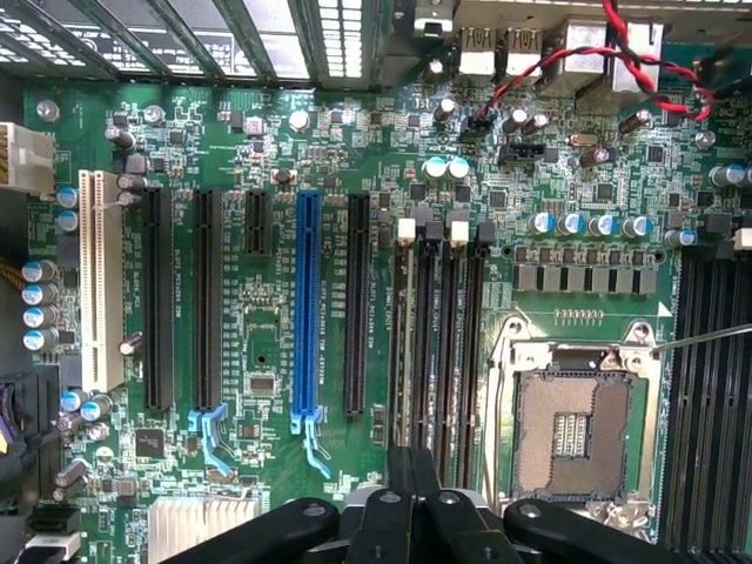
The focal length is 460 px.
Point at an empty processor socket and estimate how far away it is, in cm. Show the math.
Position in the image: (573, 422)
Endpoints: (569, 500), (573, 371)
Apparent span = √((573 - 569)² + (500 - 371)²) = 129 px
True span ≈ 5.9 cm
Distance = focal length · true span / apparent span = 460 · 5.9 / 129 = 21.0 cm
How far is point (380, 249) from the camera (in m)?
0.197
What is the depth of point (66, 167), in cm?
18.9
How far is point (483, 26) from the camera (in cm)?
17.2
